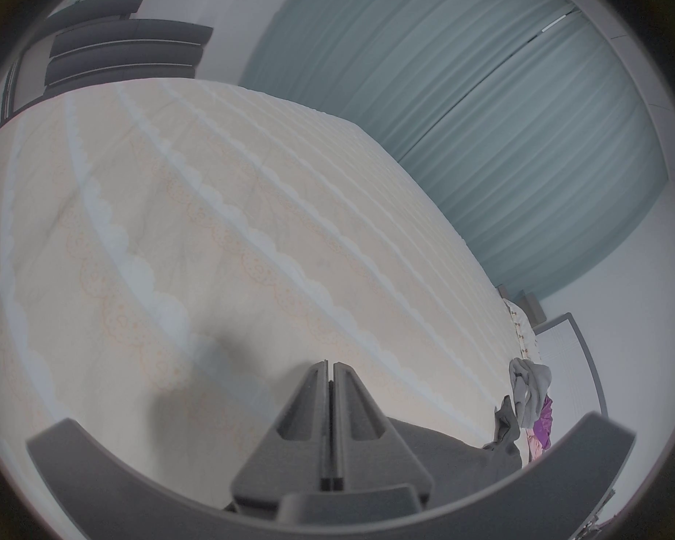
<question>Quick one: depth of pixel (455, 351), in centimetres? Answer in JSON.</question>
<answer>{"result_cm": 23.5}</answer>
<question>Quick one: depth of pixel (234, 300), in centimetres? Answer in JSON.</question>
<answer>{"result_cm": 10.1}</answer>
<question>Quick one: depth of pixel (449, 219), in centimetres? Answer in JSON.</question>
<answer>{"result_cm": 121.5}</answer>
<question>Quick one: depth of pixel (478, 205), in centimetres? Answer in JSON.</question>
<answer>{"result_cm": 108.7}</answer>
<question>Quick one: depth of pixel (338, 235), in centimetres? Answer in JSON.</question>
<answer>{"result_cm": 19.5}</answer>
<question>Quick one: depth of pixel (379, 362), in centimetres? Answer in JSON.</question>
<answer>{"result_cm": 14.4}</answer>
